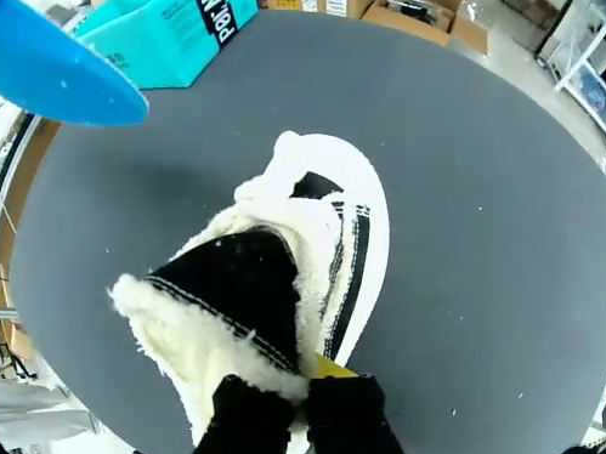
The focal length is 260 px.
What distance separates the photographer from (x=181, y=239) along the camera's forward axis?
228mm

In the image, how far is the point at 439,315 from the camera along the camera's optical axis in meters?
0.192

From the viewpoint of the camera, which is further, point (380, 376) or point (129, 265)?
point (129, 265)

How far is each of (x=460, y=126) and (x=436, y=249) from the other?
159 mm

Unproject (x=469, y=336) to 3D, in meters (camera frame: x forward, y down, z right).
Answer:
(0.184, 0.097, 0.156)

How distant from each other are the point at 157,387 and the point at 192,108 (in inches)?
12.73

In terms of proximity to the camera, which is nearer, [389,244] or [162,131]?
[389,244]

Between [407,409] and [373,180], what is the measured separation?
0.214 metres

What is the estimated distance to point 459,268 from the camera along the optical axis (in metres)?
0.202

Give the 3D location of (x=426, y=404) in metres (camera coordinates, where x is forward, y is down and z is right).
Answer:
(0.170, 0.157, 0.115)

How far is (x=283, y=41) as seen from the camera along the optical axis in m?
0.301

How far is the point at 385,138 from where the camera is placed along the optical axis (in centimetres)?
24.2

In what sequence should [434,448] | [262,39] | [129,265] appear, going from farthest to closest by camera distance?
1. [262,39]
2. [129,265]
3. [434,448]

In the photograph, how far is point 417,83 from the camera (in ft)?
0.868

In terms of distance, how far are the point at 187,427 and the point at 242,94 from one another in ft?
1.233

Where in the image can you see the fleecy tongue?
[237,307]

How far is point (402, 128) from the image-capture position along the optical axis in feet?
0.803

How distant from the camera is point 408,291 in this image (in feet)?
0.658
